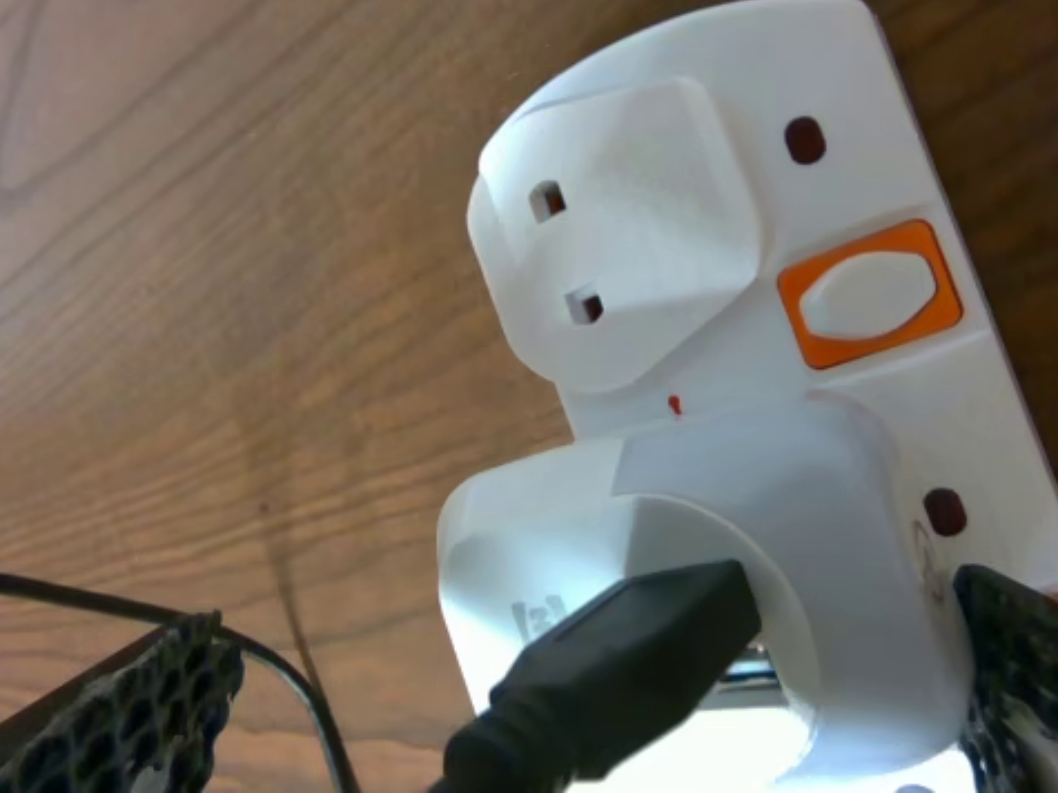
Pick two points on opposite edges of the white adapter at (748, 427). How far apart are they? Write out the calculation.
True span ≈ 8.3 cm
Edge pixels: (439, 545), (995, 333)
Span in the image = sqrt((995 - 439)^2 + (545 - 333)^2) = 595 px
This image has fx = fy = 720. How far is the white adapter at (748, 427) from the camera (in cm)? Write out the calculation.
Distance = focal length * true span / span in the image = 720 * 8.3 / 595 = 10.0 cm
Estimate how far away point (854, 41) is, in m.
0.099
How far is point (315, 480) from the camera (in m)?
0.204
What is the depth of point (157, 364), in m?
0.237
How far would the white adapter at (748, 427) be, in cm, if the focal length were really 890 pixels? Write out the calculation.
Distance = focal length * true span / span in the image = 890 * 8.3 / 595 = 12.4 cm
